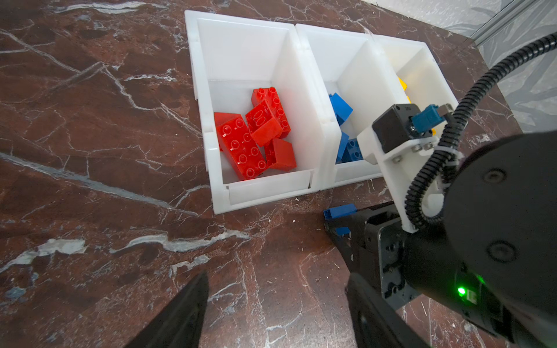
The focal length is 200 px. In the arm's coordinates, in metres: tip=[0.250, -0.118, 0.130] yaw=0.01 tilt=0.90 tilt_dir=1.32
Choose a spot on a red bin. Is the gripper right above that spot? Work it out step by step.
Red bin: pixel (241, 24)
Spot straight below the gripper: (239, 271)
Offset right in the image ≈ -0.024 m
Offset up in the image ≈ 0.226 m
Image right, in the arm's axes = (cos(yaw), sin(yaw)) = (cos(0.01), sin(0.01)) = (1.000, 0.010)
Image up, in the arm's axes = (-sin(yaw), cos(yaw)) = (-0.010, 1.000)
Move = offset right × image right + offset up × image up = -0.024 × (1.000, 0.010) + 0.226 × (-0.010, 1.000) = (-0.026, 0.226) m
New position = tip + move = (0.250, -0.118) + (-0.026, 0.226) = (0.224, 0.108) m
Length of the move = √((-0.026)² + 0.226²) = 0.227 m
Lined up (within 0.02 m)? 0.227 ≥ 0.02, so no
